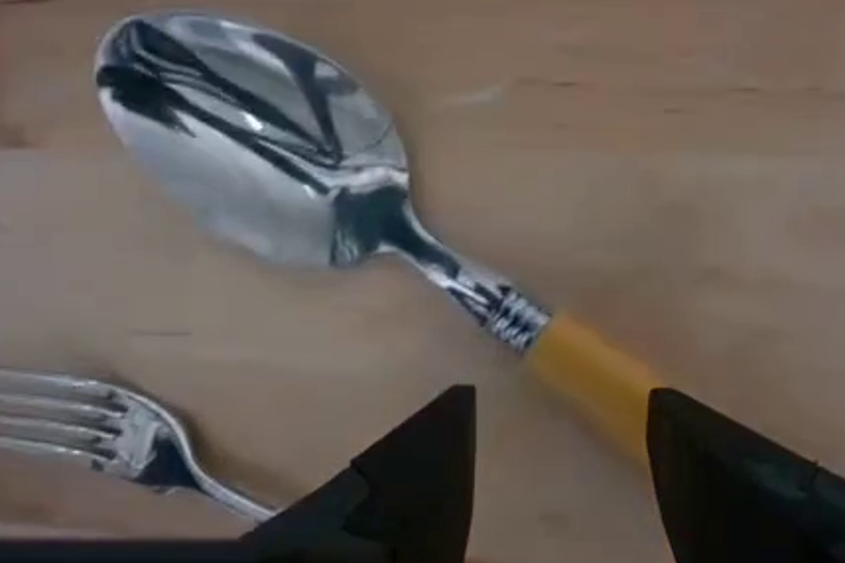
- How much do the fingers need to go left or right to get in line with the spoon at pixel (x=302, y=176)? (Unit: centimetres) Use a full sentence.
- The horizontal offset in the image from the tool tip to the spoon at pixel (x=302, y=176) is 5.2 cm to the left.
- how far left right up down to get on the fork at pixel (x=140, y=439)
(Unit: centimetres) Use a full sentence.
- To center the fork at pixel (x=140, y=439) on the tool axis, the gripper moves 9.4 cm to the left and 2.2 cm down.
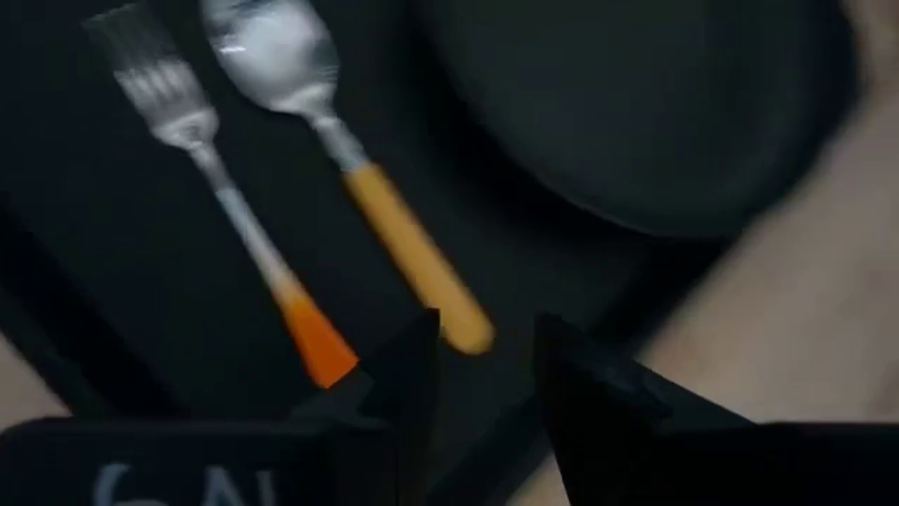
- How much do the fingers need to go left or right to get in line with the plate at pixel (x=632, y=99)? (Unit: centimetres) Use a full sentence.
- The horizontal offset in the image from the tool tip to the plate at pixel (x=632, y=99) is 8.6 cm to the right.
